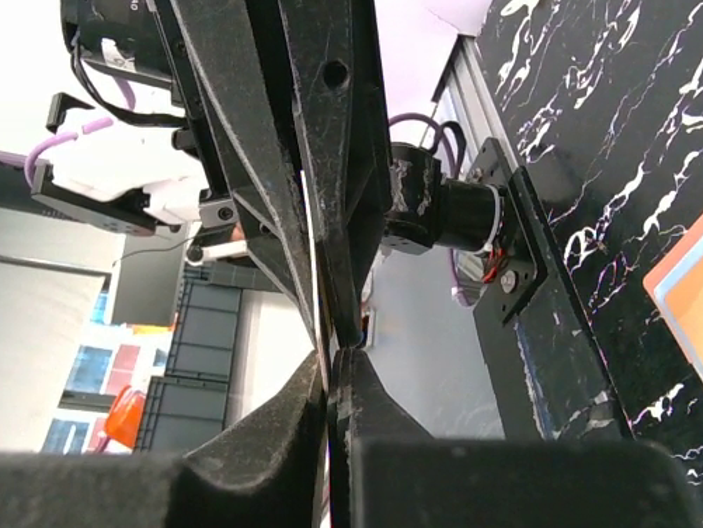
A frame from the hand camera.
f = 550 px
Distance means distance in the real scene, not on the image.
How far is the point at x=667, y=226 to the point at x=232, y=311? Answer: ~262.1 centimeters
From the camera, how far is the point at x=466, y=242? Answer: Its depth is about 48.7 centimeters.
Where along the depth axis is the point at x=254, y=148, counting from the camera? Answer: The point at x=254, y=148 sits about 16.6 centimeters away.
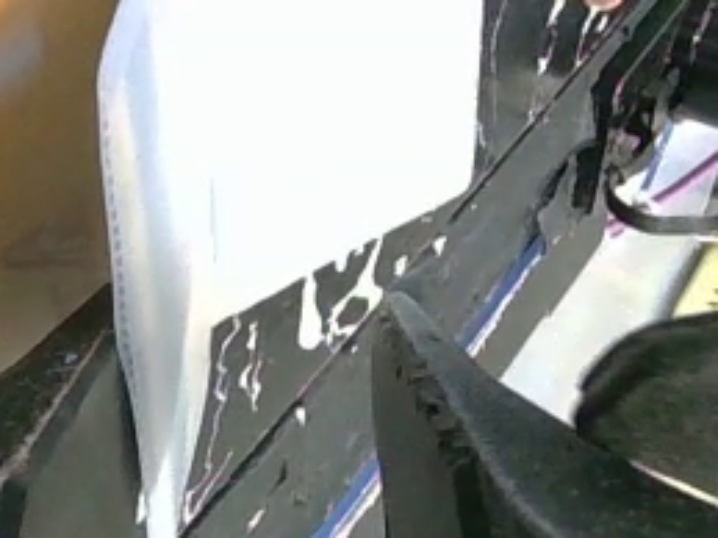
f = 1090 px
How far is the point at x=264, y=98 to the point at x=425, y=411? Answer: ~8.7 centimeters
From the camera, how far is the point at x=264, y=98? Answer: Its depth is about 17.6 centimeters.
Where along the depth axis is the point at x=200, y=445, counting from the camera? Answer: The point at x=200, y=445 sits about 23.4 centimeters away.
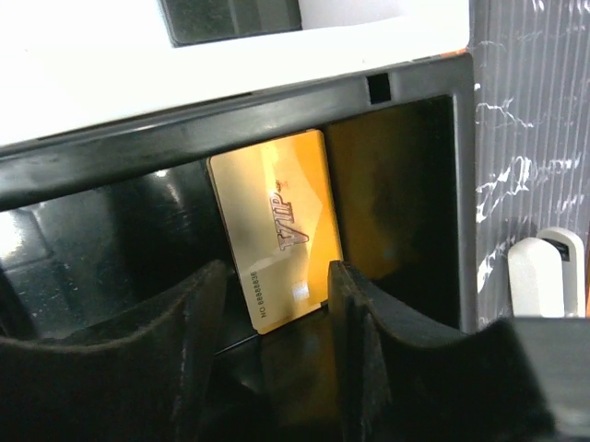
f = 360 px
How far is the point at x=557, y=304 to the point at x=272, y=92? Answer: ~25.8 centimeters
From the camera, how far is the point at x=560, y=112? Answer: Its depth is about 25.0 centimeters.
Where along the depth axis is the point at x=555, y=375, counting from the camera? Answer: The point at x=555, y=375 sits about 3.1 centimeters away.
